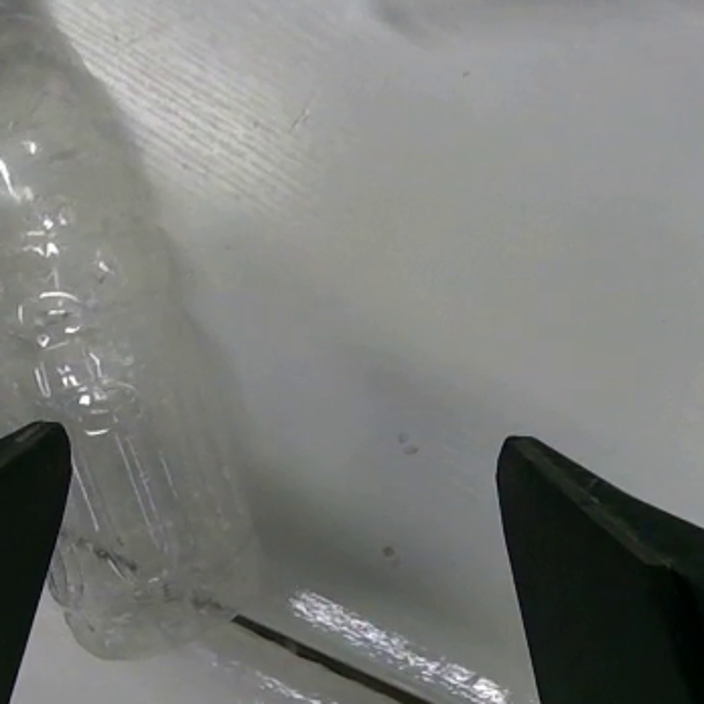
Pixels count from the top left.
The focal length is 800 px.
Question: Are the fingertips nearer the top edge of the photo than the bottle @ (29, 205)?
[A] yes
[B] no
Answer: B

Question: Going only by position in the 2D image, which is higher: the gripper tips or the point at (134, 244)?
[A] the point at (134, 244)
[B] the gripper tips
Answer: A

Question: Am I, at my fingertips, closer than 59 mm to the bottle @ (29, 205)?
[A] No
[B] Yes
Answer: A

